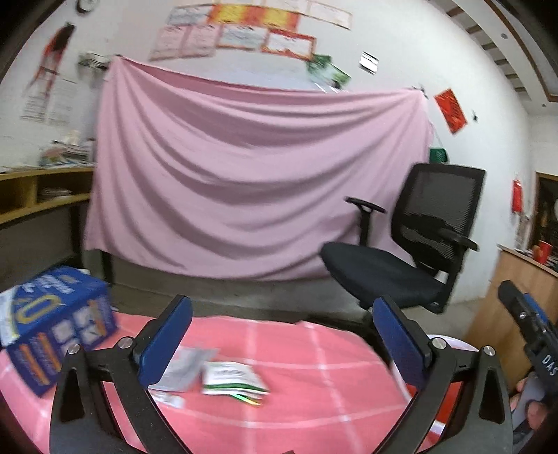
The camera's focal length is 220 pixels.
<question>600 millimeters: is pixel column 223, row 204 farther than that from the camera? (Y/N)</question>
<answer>Y</answer>
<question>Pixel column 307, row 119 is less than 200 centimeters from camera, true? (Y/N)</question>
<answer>Y</answer>
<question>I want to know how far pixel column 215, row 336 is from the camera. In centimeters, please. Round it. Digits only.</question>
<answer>28</answer>
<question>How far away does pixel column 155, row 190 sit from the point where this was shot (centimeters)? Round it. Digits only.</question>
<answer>84</answer>
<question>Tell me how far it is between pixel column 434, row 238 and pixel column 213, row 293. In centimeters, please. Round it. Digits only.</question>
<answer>114</answer>
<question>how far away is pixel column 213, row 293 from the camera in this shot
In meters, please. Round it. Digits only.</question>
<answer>1.13</answer>
